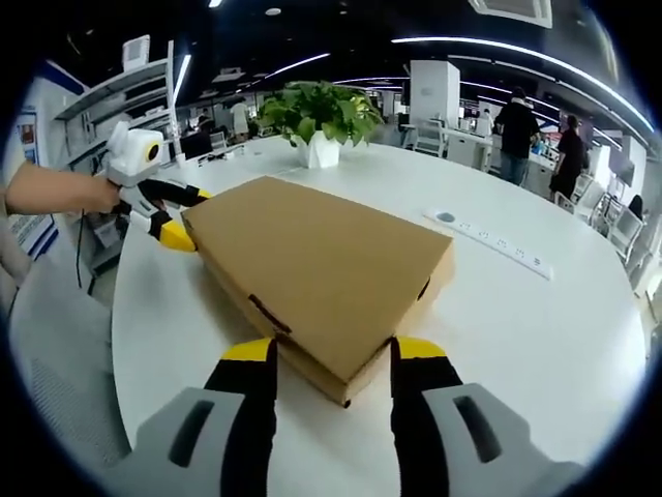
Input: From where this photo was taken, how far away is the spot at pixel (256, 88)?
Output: 201.8in
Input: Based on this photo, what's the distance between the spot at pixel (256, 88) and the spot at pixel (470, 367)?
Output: 291.1in
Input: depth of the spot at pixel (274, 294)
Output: 5.2in
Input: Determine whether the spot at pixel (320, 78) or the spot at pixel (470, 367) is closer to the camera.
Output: The spot at pixel (470, 367)
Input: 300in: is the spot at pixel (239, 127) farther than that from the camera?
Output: No
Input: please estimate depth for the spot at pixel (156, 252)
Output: 13.0in
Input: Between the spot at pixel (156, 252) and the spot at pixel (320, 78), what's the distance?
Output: 265.6in
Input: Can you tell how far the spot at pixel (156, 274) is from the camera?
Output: 10.9in
